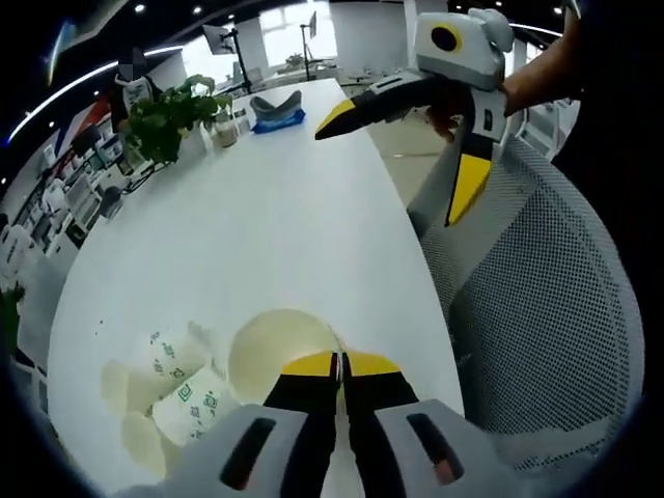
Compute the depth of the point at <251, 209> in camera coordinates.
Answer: 0.360 m.
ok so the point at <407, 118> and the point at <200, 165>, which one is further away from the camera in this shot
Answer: The point at <407, 118>.
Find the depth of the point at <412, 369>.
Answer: 0.183 m.
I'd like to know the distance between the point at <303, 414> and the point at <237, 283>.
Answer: 0.244 m.
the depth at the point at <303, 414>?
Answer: 0.053 m.
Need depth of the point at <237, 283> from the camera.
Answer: 0.266 m.
